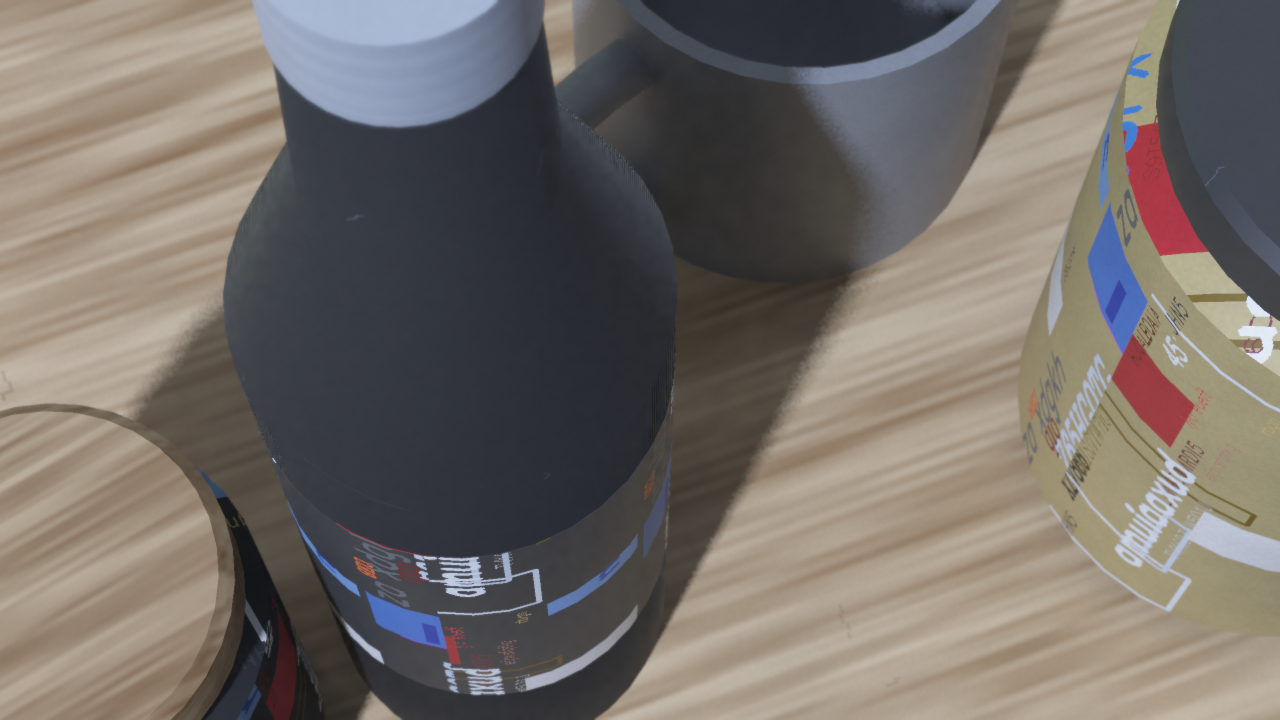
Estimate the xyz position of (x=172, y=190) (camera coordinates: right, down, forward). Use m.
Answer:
(-0.091, -0.033, 0.490)

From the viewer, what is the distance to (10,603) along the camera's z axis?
0.355 meters

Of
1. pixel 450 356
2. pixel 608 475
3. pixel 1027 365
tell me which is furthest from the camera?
pixel 1027 365

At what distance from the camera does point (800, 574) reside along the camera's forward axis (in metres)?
0.462

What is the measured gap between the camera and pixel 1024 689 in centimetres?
45.4

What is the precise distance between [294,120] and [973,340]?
23.4 cm

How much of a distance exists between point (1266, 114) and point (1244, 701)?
0.145 m

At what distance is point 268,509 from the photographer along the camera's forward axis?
46.6 centimetres

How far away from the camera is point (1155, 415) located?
1.289 ft

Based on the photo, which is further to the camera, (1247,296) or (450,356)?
(1247,296)

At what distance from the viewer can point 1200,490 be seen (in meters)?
0.401

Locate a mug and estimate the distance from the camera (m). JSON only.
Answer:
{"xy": [790, 133], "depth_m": 0.425}

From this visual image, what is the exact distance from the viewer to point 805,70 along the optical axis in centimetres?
40.9

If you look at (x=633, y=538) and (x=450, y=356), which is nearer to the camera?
(x=450, y=356)

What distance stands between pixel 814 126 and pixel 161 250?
0.454ft

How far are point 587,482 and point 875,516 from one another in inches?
5.64

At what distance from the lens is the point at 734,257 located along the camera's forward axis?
475mm

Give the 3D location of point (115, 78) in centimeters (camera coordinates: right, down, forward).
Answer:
(-10.4, -5.6, 49.9)
